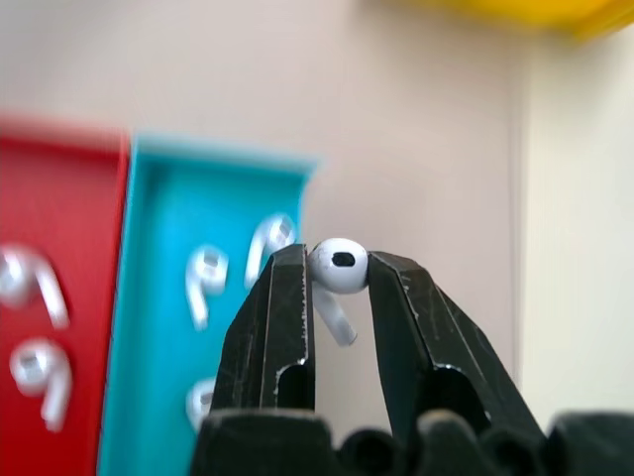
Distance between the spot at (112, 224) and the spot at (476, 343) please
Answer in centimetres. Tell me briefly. approx 14.1 cm
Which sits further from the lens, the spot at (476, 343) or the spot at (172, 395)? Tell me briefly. The spot at (172, 395) is the more distant one.
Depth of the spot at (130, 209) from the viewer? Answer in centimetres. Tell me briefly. 14.4 cm from the camera.
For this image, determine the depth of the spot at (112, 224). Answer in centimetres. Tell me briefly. 15.5 cm, roughly.
